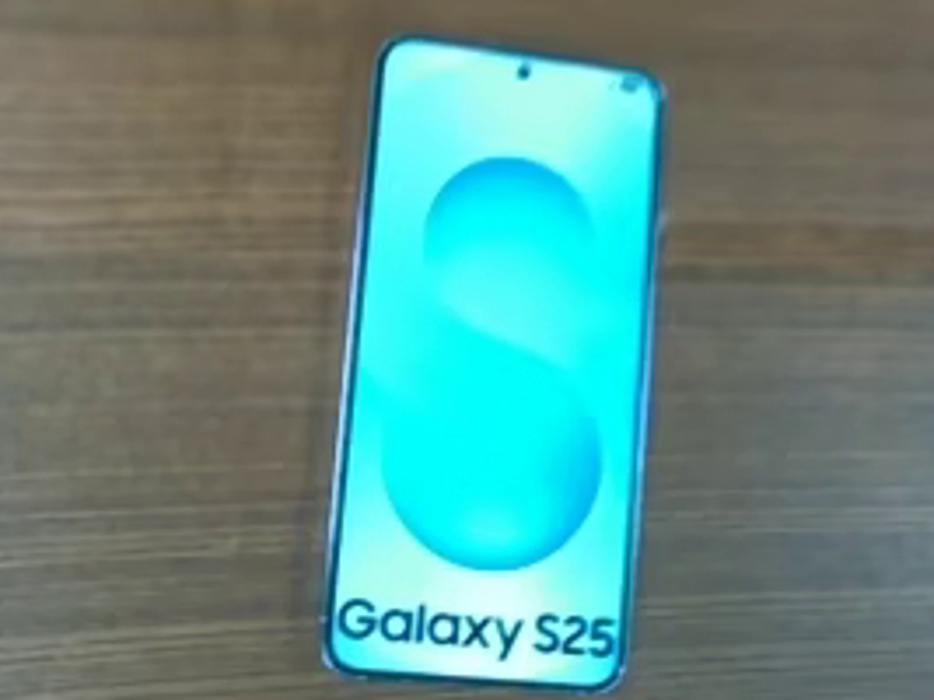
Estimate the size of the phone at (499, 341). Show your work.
Actual size ≈ 14.5 cm
Endpoints: (470, 679), (524, 55)
Apparent size = √((524 − 470)² + (679 − 55)²) = 626 px
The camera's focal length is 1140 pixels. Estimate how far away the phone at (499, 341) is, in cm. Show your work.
Distance = focal length × actual size / apparent size = 1140 × 14.5 / 626 = 26.4 cm
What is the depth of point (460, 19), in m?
0.273
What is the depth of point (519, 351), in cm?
26.1
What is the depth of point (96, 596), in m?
0.248
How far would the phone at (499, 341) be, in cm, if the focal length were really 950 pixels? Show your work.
Distance = focal length × actual size / apparent size = 950 × 14.5 / 626 = 22.0 cm
